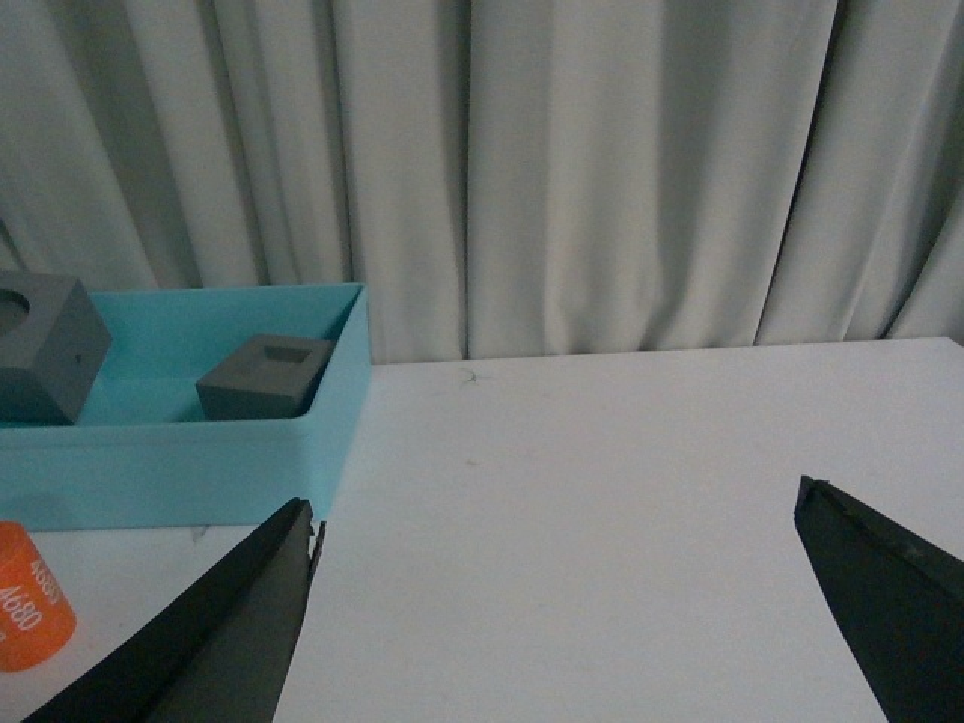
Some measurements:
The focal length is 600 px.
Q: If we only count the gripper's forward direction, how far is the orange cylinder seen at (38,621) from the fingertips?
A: about 15.2 centimetres
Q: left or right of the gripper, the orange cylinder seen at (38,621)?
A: left
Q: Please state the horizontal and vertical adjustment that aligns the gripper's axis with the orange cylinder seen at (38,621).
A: 27.1 centimetres to the left, 23.5 centimetres down
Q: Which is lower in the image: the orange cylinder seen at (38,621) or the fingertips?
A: the orange cylinder seen at (38,621)
